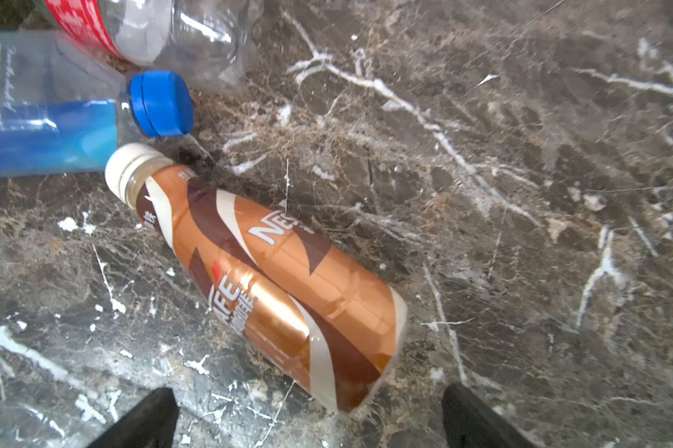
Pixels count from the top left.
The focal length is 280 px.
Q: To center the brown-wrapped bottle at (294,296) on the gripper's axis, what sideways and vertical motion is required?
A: To line the gripper up with the brown-wrapped bottle at (294,296) in its own frame, it should move 0.4 centimeters to the left and 2.1 centimeters up.
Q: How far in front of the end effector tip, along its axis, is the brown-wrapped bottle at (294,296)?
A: It's 2.7 centimeters.
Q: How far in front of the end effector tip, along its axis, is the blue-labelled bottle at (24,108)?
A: It's 7.5 centimeters.
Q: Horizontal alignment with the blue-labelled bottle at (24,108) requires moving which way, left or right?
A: Should be left.
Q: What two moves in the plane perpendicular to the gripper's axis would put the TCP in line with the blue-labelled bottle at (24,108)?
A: It's 12.5 centimeters to the left and 8.3 centimeters up in the gripper's frame.
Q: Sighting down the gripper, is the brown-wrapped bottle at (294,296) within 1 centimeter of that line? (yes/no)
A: no
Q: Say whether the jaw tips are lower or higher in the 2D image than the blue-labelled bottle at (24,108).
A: The jaw tips are lower in the 2D image.
